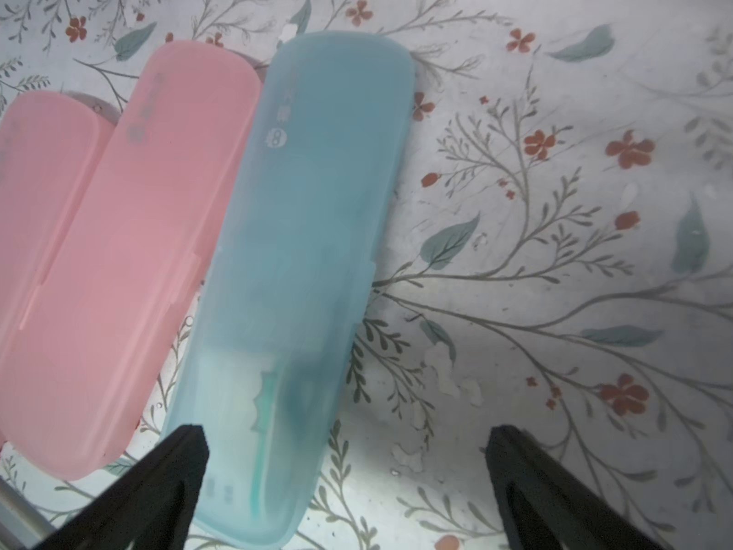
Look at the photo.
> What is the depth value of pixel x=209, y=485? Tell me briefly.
Its depth is about 0.131 meters.
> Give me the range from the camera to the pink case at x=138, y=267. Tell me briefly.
It's about 0.149 meters away.
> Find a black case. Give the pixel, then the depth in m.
I don't see any black case in this image.
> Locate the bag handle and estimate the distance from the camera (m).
I'd need a view that shows the bag handle, and this one doesn't.
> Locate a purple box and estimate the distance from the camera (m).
I don't see the purple box anywhere in the frame.
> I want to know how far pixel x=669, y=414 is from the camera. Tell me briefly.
Pixel x=669, y=414 sits about 0.130 meters away.
